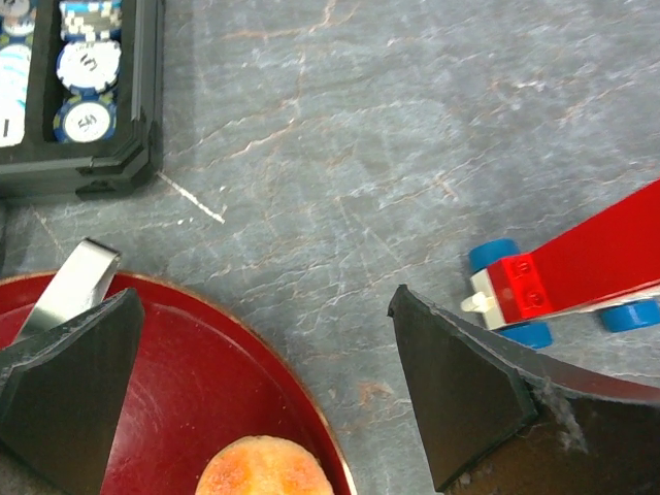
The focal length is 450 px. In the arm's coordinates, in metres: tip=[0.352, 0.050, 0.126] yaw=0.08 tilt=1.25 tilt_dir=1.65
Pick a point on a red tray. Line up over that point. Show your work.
Red tray: at (217, 392)
Spot straight below the gripper: (270, 342)
Offset right in the picture ≈ -0.030 m
Offset up in the picture ≈ -0.024 m
Picture right, in the arm's axes = (cos(yaw), sin(yaw)) = (cos(0.08), sin(0.08)) = (0.997, 0.080)
Picture up, in the arm's axes = (-sin(yaw), cos(yaw)) = (-0.080, 0.997)
Move = offset right * picture right + offset up * picture up = -0.030 * (0.997, 0.080) + (-0.024) * (-0.080, 0.997) = (-0.028, -0.026) m
Target = tip + move = (0.352, 0.050) + (-0.028, -0.026) = (0.324, 0.024) m
Distance to move = sqrt((-0.028)^2 + (-0.026)^2) = 0.038 m
Lined up before the move (within 0.02 m)? 0.038 >= 0.02, so no
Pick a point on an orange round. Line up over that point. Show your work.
Orange round: at (262, 466)
Spot straight below the gripper: (270, 342)
Offset right in the picture ≈ -0.004 m
Offset up in the picture ≈ -0.058 m
Picture right, in the arm's axes = (cos(yaw), sin(yaw)) = (cos(0.08), sin(0.08)) = (0.997, 0.080)
Picture up, in the arm's axes = (-sin(yaw), cos(yaw)) = (-0.080, 0.997)
Move = offset right * picture right + offset up * picture up = -0.004 * (0.997, 0.080) + (-0.058) * (-0.080, 0.997) = (0.001, -0.058) m
Target = tip + move = (0.352, 0.050) + (0.001, -0.058) = (0.353, -0.008) m
Distance to move = sqrt(0.001^2 + (-0.058)^2) = 0.058 m
Lined up before the move (within 0.02 m)? 0.058 >= 0.02, so no
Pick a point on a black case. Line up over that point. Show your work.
Black case: at (40, 169)
Spot straight below the gripper: (270, 342)
Offset right in the picture ≈ -0.125 m
Offset up in the picture ≈ 0.089 m
Picture right, in the arm's axes = (cos(yaw), sin(yaw)) = (cos(0.08), sin(0.08)) = (0.997, 0.080)
Picture up, in the arm's axes = (-sin(yaw), cos(yaw)) = (-0.080, 0.997)
Move = offset right * picture right + offset up * picture up = -0.125 * (0.997, 0.080) + 0.089 * (-0.080, 0.997) = (-0.132, 0.079) m
Target = tip + move = (0.352, 0.050) + (-0.132, 0.079) = (0.220, 0.129) m
Distance to move = sqrt((-0.132)^2 + 0.079^2) = 0.154 m
Lined up before the move (within 0.02 m)? 0.154 >= 0.02, so no
